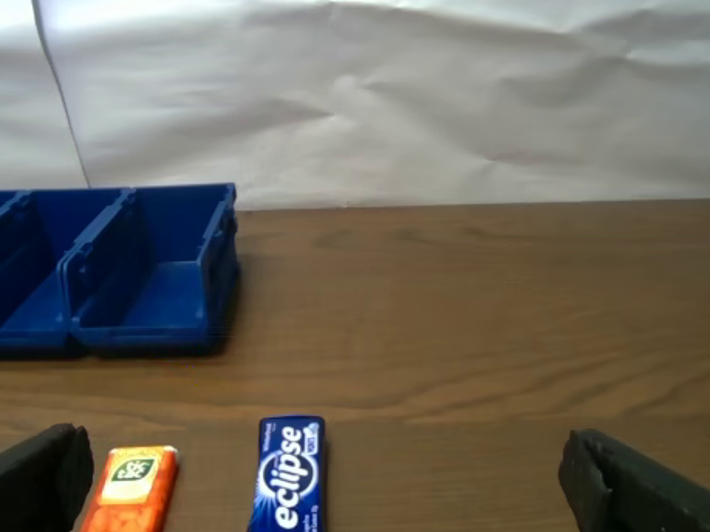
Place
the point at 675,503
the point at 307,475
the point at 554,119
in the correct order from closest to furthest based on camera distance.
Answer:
the point at 675,503 < the point at 307,475 < the point at 554,119

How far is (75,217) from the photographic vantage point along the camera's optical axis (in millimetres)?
465

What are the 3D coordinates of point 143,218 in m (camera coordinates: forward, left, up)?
(0.457, 0.195, 0.043)

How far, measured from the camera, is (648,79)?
551 mm

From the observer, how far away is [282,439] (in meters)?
0.279

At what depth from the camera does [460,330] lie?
40.5 centimetres

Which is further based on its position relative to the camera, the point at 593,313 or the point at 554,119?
the point at 554,119

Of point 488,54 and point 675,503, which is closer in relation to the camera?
point 675,503

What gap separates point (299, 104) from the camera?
543 mm

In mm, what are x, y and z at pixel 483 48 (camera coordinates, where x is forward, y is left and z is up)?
(525, -130, 221)

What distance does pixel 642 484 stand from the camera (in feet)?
0.257

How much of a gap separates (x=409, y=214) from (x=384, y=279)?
15.0 cm

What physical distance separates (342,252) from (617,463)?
437 mm

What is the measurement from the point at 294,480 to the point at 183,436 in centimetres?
9.1

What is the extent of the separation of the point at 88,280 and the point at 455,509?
11.33 inches

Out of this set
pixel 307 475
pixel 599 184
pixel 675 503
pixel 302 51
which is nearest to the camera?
pixel 675 503

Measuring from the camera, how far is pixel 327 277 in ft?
1.552

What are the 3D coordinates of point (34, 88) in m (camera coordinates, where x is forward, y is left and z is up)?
(0.520, 0.339, 0.188)

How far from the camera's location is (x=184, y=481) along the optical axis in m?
0.280

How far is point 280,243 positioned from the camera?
53.3 centimetres

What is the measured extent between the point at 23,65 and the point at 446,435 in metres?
0.543

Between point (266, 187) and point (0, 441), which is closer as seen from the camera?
point (0, 441)

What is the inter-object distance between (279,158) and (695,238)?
452 millimetres
